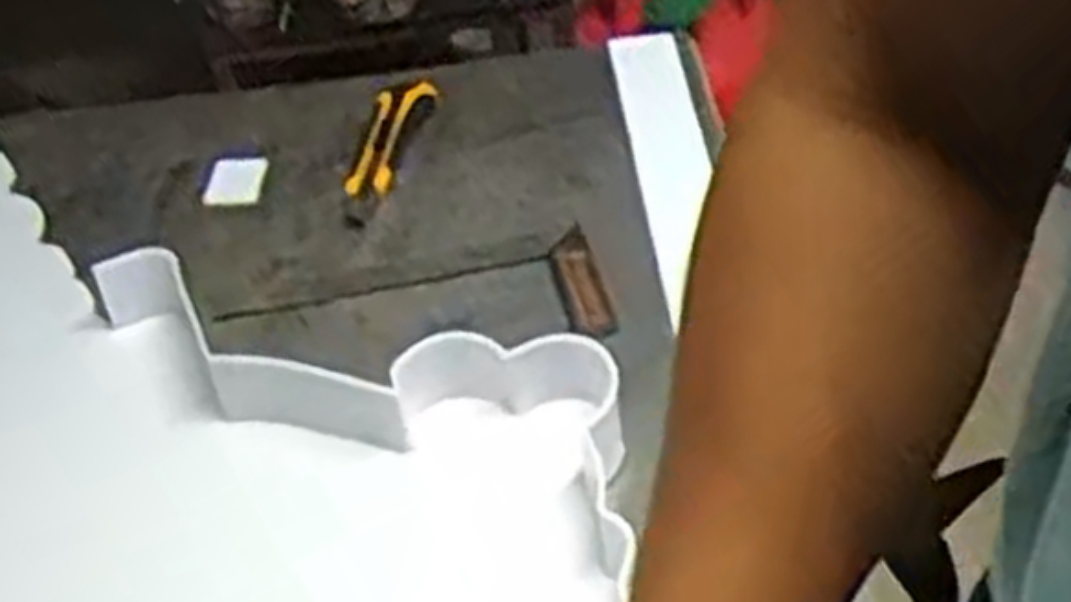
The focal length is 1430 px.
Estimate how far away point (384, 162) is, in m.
1.036
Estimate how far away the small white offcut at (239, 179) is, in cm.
105.7
